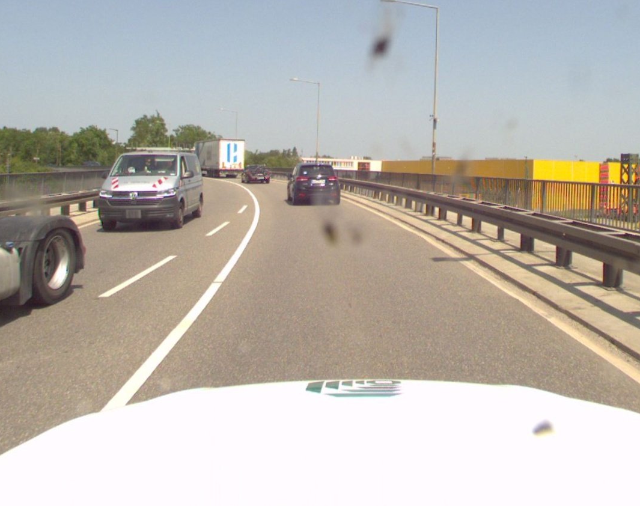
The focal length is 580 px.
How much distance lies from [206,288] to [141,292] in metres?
0.74

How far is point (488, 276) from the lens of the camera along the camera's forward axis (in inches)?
293

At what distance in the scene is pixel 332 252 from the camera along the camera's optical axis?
995cm

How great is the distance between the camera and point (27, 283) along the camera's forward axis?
6.19 metres

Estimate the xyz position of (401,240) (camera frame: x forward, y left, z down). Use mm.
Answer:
(11403, -1625, -265)

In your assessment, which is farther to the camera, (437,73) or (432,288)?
(437,73)

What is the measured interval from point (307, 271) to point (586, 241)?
361 centimetres

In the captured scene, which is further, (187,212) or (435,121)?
(435,121)

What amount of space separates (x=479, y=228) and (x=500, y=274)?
13.8 ft

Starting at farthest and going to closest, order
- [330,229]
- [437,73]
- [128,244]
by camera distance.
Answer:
[437,73] > [330,229] > [128,244]

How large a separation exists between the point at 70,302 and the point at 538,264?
578cm

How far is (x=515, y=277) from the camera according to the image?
23.8ft

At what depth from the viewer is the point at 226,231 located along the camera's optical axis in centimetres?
1360

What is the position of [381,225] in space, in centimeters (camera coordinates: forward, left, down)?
(1404, -152, -68)

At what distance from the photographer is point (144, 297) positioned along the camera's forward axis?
6818 mm

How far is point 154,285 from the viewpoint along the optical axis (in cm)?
751

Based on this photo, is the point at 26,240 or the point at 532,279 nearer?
the point at 26,240

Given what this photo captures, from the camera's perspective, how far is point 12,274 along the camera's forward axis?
5.89 m

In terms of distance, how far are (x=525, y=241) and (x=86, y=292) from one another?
20.7 ft

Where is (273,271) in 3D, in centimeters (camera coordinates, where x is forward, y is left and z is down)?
(822, 61, 23)

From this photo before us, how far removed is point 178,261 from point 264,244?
7.12ft

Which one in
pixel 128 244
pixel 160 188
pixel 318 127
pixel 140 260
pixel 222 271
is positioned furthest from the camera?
pixel 318 127

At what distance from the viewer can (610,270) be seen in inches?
252
